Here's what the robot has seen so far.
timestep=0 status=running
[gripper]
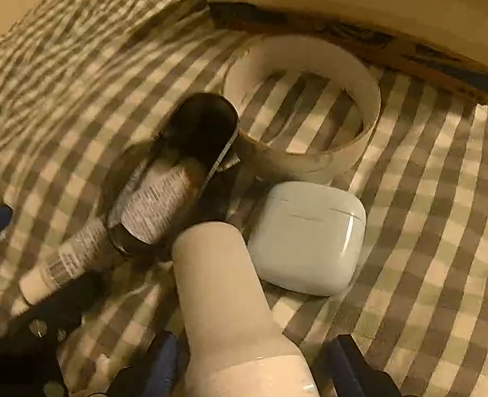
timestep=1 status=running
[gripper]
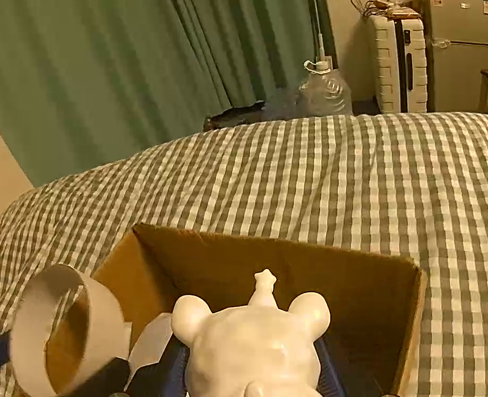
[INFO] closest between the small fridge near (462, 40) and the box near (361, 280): the box
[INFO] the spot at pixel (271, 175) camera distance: 41.1 cm
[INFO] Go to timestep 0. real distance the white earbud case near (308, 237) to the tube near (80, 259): 11.1 cm
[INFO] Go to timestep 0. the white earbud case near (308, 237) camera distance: 13.3 cm
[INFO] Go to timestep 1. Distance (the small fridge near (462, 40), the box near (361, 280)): 184.3 cm
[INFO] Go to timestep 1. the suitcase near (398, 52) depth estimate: 146.0 cm
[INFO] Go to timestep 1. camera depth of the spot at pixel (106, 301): 15.8 cm
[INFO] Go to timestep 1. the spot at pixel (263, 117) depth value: 188.9 cm
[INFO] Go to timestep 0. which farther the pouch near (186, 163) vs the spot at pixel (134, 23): the spot at pixel (134, 23)
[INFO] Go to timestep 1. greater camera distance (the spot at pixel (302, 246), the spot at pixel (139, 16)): the spot at pixel (139, 16)
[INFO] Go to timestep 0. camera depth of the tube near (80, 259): 14.8 cm
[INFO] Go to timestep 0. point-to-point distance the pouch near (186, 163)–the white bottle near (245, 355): 9.3 cm
